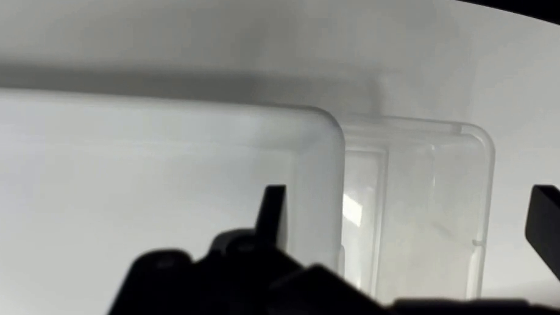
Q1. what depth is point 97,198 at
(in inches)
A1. 8.4 inches

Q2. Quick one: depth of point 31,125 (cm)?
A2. 20.9 centimeters

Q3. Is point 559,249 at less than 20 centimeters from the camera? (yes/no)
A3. yes

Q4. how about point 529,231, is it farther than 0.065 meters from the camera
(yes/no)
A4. yes

